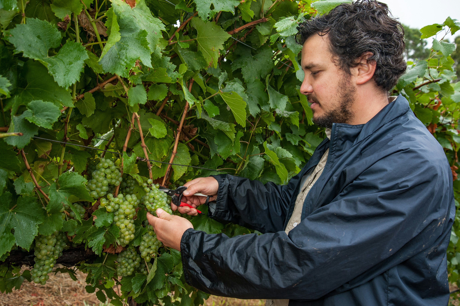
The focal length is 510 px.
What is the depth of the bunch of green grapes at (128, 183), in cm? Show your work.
Edge pixels: (130, 175), (130, 194)
True size ≈ 3.7 cm
Size in pixels = 194 − 175 = 19 px
Distance from the camera = focal length × true size ÷ size in pixels = 510 × 3.7 ÷ 19 = 99.3 cm
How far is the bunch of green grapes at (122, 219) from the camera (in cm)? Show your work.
Edge pixels: (121, 193), (122, 246)
True size ≈ 9.1 cm
Size in pixels = √((122 − 121)² + (246 − 193)²) = 53 px
Distance from the camera = focal length × true size ÷ size in pixels = 510 × 9.1 ÷ 53 = 87.6 cm
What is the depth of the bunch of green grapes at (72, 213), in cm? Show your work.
Edge pixels: (60, 211), (85, 210)
True size ≈ 4.5 cm
Size in pixels = √((85 − 60)² + (211 − 210)²) = 25 px
Distance from the camera = focal length × true size ÷ size in pixels = 510 × 4.5 ÷ 25 = 91.8 cm
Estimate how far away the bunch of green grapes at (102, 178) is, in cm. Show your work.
Edge pixels: (87, 188), (116, 167)
True size ≈ 6.3 cm
Size in pixels = √((116 − 87)² + (188 − 167)²) = 36 px
Distance from the camera = focal length × true size ÷ size in pixels = 510 × 6.3 ÷ 36 = 89.2 cm
